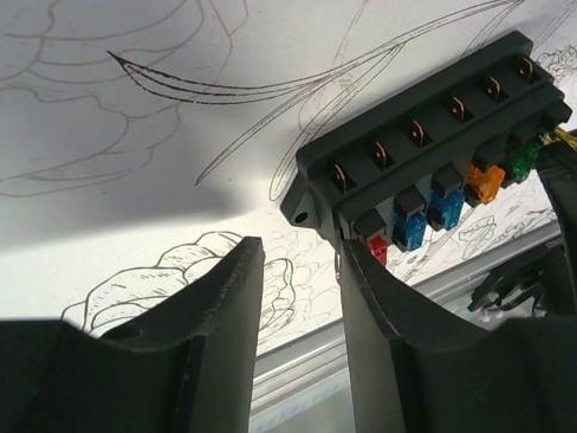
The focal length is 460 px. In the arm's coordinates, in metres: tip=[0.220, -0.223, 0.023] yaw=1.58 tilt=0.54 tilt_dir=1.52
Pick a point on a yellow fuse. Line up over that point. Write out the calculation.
Yellow fuse: at (571, 137)
Where the gripper would land: (259, 207)
Offset right in the image ≈ 0.103 m
Offset up in the image ≈ 0.013 m
Image right, in the arm's axes = (cos(yaw), sin(yaw)) = (cos(1.58), sin(1.58)) = (-0.009, 1.000)
Image up, in the arm's axes = (-sin(yaw), cos(yaw)) = (-1.000, -0.009)
Move = offset right × image right + offset up × image up = 0.103 × (-0.009, 1.000) + 0.013 × (-1.000, -0.009) = (-0.014, 0.103) m
New position = tip + move = (0.220, -0.223) + (-0.014, 0.103) = (0.206, -0.120) m
Distance to move = √((-0.014)² + 0.103²) = 0.104 m
Already lined up (within 0.02 m)? 0.104 ≥ 0.02, so no
